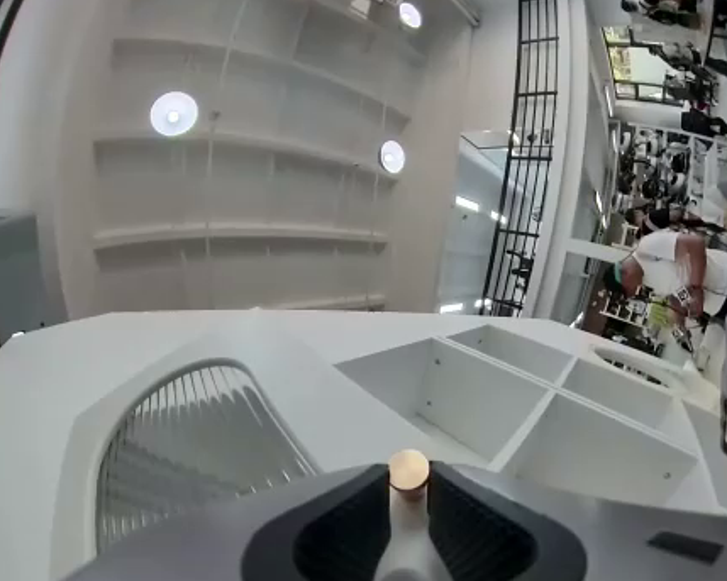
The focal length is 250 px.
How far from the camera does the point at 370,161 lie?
4.893 metres

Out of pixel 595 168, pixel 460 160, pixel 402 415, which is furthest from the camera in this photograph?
pixel 460 160

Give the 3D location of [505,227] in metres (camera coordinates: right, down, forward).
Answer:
(2.568, -1.249, 4.326)

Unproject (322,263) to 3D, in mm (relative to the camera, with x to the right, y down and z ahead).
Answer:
(-763, -515, 4904)

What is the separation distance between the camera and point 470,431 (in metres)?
0.529

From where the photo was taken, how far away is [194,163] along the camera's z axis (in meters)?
3.336

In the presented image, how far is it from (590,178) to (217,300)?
6.539 m

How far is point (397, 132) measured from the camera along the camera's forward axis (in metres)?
5.005

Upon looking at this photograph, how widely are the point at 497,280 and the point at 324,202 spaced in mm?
3506

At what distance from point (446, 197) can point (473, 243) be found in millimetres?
1519

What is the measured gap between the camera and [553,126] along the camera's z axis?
3179mm

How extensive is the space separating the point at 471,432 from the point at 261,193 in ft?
14.427

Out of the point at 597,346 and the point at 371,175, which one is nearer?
the point at 597,346

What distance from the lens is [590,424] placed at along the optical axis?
1.036 ft

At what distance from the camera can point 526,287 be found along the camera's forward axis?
4.053 metres

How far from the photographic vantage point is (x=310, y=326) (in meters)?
1.380

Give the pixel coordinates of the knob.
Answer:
[409, 471]

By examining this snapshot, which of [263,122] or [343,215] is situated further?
[343,215]
